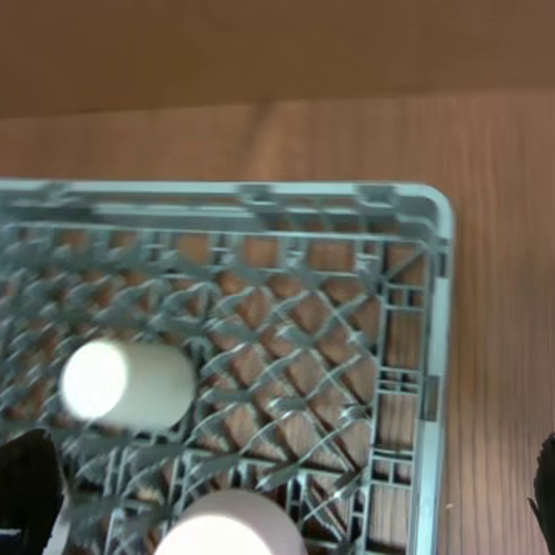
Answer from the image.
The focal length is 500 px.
The grey dish rack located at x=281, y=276 right of the gripper? Answer yes or no. No
Would a 0.1 m advance of the TCP along its approach vector fall short of the grey dish rack? Answer yes or no. Yes
